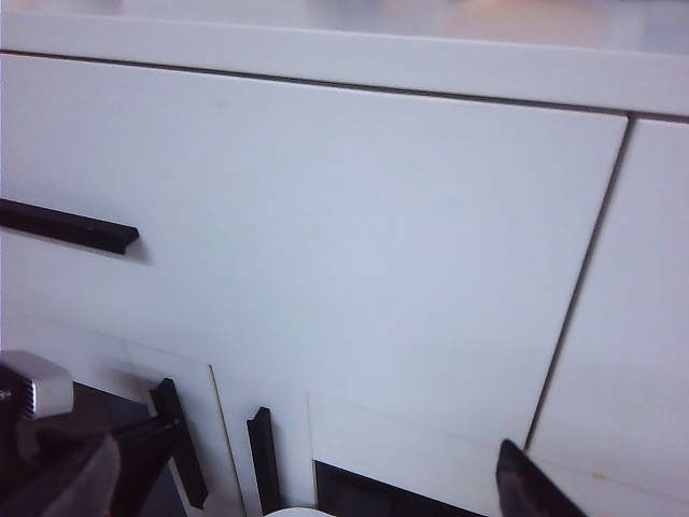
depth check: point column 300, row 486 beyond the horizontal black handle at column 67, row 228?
Yep.

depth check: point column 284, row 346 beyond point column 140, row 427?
Nope.

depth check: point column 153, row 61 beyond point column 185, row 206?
Nope.

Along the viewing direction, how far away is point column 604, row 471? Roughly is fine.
24 cm.

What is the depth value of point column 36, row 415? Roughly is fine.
24 cm.

